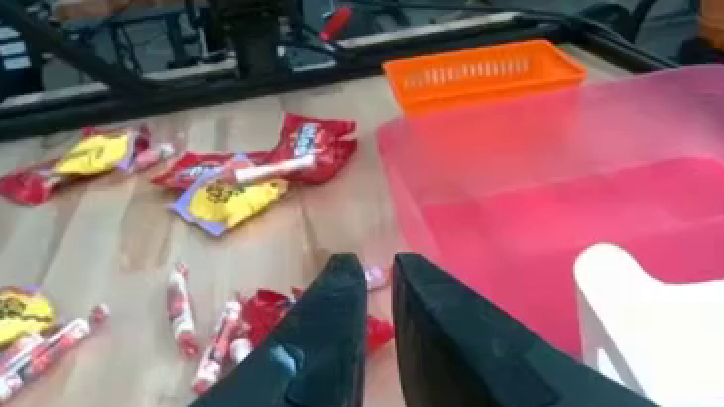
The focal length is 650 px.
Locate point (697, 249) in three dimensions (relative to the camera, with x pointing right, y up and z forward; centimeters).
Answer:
(14.7, -2.0, 29.1)

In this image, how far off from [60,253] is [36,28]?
1.041 ft

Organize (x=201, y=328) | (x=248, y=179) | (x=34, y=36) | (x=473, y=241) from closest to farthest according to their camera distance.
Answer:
(x=201, y=328)
(x=473, y=241)
(x=248, y=179)
(x=34, y=36)

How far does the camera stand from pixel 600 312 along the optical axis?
22.7 centimetres

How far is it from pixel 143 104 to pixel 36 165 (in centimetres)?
14.5

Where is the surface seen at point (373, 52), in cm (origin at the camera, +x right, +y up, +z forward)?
(1.3, 17.9, 76.1)

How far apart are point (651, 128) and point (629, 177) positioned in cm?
5.5

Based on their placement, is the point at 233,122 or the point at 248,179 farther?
the point at 233,122

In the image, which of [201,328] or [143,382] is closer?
[143,382]

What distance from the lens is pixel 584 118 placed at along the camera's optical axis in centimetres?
48.6

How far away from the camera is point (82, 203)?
1.767 feet

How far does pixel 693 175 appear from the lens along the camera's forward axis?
45.9 centimetres

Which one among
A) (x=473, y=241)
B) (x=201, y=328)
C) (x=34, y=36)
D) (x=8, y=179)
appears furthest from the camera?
(x=34, y=36)

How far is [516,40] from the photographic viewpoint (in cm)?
76.4

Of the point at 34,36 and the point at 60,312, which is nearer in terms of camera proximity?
the point at 60,312

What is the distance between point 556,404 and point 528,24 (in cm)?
77.9

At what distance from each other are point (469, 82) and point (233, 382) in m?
0.567

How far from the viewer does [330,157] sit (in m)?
0.520

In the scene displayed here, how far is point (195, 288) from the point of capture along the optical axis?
408mm

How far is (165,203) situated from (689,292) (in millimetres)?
387

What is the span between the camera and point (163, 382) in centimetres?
33.7

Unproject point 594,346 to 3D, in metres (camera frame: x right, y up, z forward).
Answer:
(0.084, -0.052, 0.241)

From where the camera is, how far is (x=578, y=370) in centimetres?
7.1
